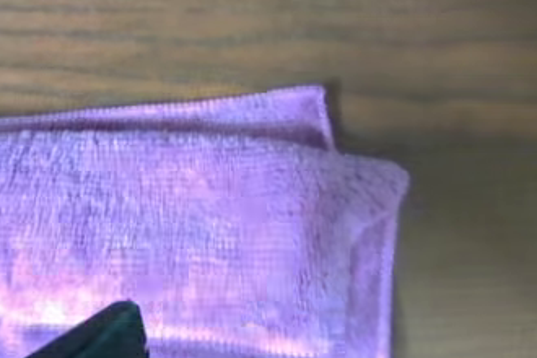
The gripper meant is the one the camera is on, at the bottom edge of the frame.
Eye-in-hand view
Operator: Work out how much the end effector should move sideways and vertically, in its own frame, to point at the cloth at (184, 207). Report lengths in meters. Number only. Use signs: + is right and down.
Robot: (-0.062, 0.036)
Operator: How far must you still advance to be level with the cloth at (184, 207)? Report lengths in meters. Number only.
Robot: 0.106
